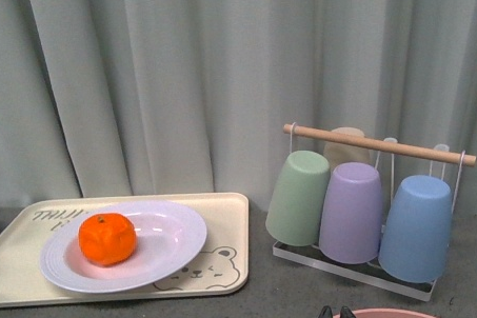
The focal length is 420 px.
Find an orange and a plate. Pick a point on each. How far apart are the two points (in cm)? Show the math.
Orange: at (106, 237), depth ≈ 56.5 cm
Plate: at (169, 241), depth ≈ 64.6 cm
Offset across the image ≈ 6.2 cm
Depth offset = 64.6 - 56.5 = 8.1 cm
Total distance = sqrt(offset across the image^2 + depth offset^2) = sqrt(6.2^2 + 8.1^2) = 10.2 cm
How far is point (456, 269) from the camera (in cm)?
59.9
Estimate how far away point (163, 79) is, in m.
0.629
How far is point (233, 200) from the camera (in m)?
0.756
